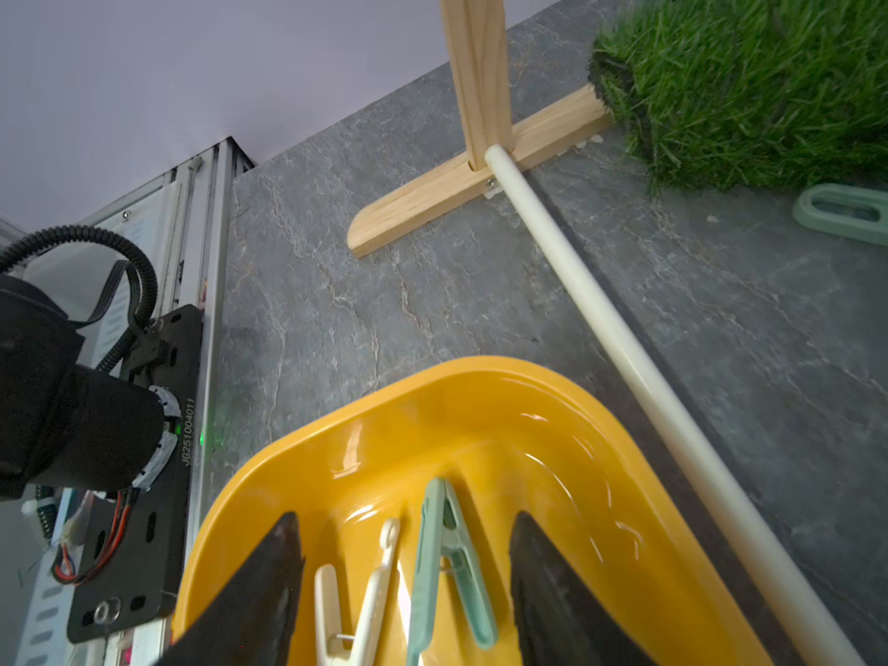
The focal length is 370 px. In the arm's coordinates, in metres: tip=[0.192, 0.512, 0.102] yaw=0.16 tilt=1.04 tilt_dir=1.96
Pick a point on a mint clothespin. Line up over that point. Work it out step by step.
Mint clothespin: at (428, 559)
Spot straight below the gripper: (467, 547)
Gap right in the picture ≈ -0.012 m
Gap up in the picture ≈ -0.004 m
Picture right, in the arm's axes = (cos(yaw), sin(yaw)) = (cos(0.16), sin(0.16)) = (0.987, 0.159)
Picture up, in the arm's axes = (-sin(yaw), cos(yaw)) = (-0.159, 0.987)
Move = gap right · picture right + gap up · picture up = -0.012 · (0.987, 0.159) + (-0.004) · (-0.159, 0.987) = (-0.011, -0.006) m
Goal = tip + move = (0.192, 0.512) + (-0.011, -0.006) = (0.181, 0.506) m
Length of the move = √((-0.011)² + (-0.006)²) = 0.013 m
Already lined up (within 0.02 m)? 0.013 < 0.02, so yes
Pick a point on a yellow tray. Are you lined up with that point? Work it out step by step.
Yellow tray: at (500, 375)
Spot straight below the gripper: (467, 547)
Gap right in the picture ≈ 0.026 m
Gap up in the picture ≈ 0.048 m
Picture right, in the arm's axes = (cos(yaw), sin(yaw)) = (cos(0.16), sin(0.16)) = (0.987, 0.159)
Picture up, in the arm's axes = (-sin(yaw), cos(yaw)) = (-0.159, 0.987)
Move = gap right · picture right + gap up · picture up = 0.026 · (0.987, 0.159) + 0.048 · (-0.159, 0.987) = (0.018, 0.052) m
Goal = tip + move = (0.192, 0.512) + (0.018, 0.052) = (0.210, 0.564) m
Length of the move = √(0.018² + 0.052²) = 0.055 m
Lined up (within 0.02 m)? 0.055 ≥ 0.02, so no
